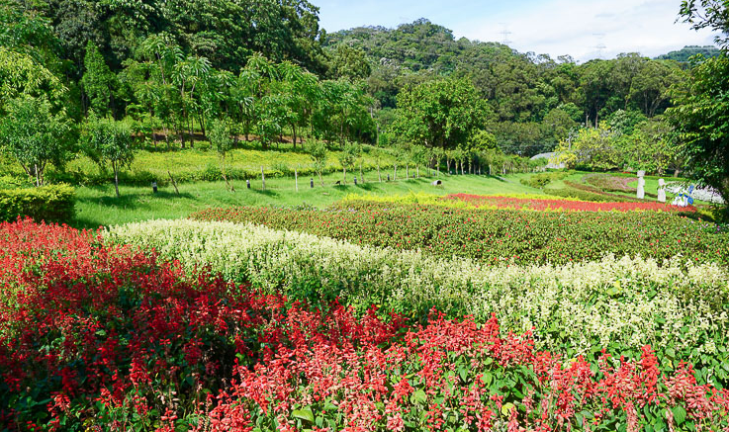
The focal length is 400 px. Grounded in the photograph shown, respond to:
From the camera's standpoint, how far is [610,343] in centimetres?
351

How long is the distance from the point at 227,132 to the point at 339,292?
2014 centimetres

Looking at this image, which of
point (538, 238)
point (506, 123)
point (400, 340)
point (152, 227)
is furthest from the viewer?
point (506, 123)

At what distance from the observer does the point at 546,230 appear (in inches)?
374

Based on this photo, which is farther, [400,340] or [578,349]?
[400,340]

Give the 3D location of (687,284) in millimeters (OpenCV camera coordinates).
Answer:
(4137, 870, 4608)

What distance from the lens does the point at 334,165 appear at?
37066 mm

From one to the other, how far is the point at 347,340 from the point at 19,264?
7051mm

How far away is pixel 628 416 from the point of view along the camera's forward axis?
239 centimetres

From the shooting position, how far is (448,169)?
140 ft

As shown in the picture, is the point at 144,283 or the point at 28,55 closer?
the point at 144,283

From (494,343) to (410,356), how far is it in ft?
2.45

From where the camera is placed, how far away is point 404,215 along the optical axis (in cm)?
1227

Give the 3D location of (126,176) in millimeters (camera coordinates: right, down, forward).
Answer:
(-12137, -1967, 22196)

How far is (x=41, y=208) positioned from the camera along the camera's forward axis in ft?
43.8

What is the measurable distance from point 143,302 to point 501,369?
166 inches

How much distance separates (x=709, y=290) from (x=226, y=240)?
816 cm

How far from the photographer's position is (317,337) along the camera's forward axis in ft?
12.4

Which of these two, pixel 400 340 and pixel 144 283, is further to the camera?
pixel 144 283

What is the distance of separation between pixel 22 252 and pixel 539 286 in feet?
32.4

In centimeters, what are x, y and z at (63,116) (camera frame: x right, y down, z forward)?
(-1185, -392, 1755)

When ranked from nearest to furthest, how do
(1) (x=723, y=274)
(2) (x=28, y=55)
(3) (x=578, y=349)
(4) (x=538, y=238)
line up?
1. (3) (x=578, y=349)
2. (1) (x=723, y=274)
3. (4) (x=538, y=238)
4. (2) (x=28, y=55)

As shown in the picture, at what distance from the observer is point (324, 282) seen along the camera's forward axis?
5.86m
